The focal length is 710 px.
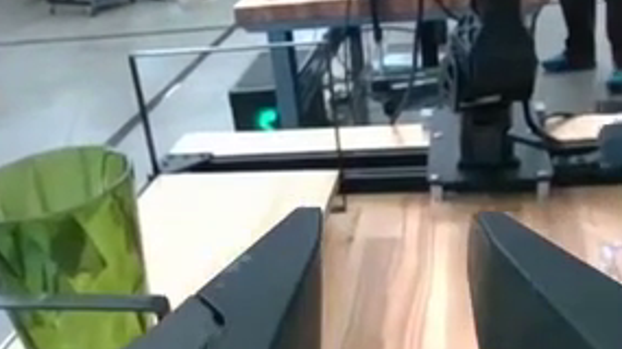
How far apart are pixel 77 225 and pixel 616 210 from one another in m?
0.511

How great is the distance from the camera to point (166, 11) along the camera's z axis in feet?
17.426

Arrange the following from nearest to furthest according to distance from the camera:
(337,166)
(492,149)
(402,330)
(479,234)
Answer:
(479,234) < (402,330) < (492,149) < (337,166)

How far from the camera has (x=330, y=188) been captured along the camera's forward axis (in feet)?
2.260

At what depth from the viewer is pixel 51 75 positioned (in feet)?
14.533

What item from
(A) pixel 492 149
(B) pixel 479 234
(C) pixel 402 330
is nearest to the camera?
(B) pixel 479 234

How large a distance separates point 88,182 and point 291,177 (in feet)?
1.037

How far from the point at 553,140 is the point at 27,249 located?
21.92 inches

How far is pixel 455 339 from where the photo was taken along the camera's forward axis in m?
0.540

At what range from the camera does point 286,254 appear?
88 millimetres

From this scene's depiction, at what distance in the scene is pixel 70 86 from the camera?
13.775ft

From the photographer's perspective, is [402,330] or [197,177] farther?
[197,177]

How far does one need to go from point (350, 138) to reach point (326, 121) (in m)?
1.375

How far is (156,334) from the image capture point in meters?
0.069

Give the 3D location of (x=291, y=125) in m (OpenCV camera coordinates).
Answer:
(-0.054, -0.144, 2.044)

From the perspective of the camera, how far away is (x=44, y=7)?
584.3 cm

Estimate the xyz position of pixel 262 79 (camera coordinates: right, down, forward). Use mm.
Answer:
(-153, -309, 2282)

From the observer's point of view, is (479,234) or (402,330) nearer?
(479,234)

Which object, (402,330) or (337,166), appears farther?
(337,166)

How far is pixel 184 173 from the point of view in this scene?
0.764 meters

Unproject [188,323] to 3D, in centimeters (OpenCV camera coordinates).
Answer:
(-1.2, 1.5, 7.1)

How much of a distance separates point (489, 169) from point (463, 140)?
0.133 ft

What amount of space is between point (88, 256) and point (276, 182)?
0.359 m
